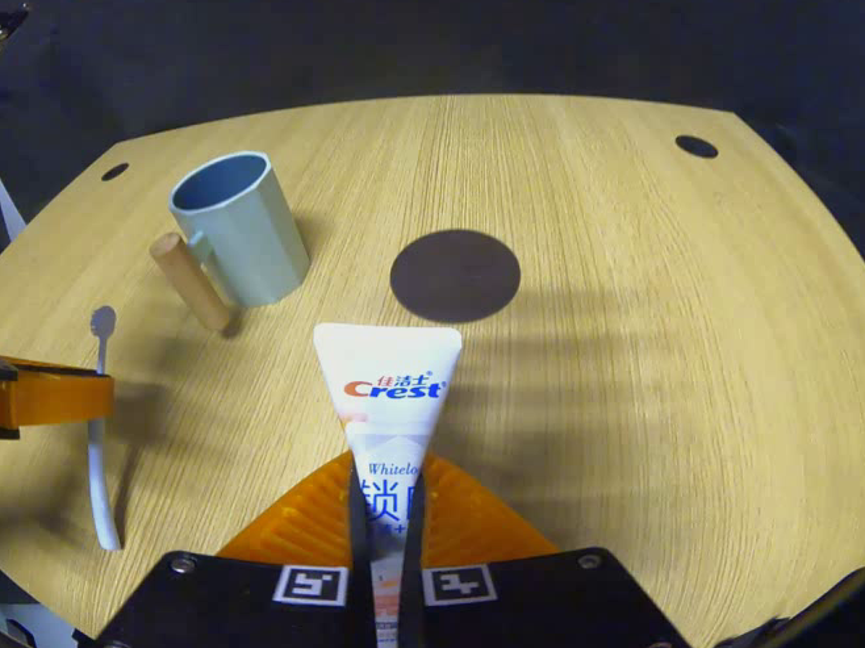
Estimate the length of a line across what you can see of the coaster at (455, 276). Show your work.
Physical size: about 9.0 cm
Opposite edges: (389, 277), (521, 277)
Apparent size = 521 - 389 = 132 px
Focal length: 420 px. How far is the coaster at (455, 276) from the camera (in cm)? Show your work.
Depth = focal length * physical size / apparent size = 420 * 9.0 / 132 = 28.6 cm
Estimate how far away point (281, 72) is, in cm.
55.4
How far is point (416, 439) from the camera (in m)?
0.129
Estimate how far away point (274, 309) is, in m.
0.287
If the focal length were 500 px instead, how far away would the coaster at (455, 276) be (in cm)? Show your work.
Depth = focal length * physical size / apparent size = 500 * 9.0 / 132 = 34.1 cm
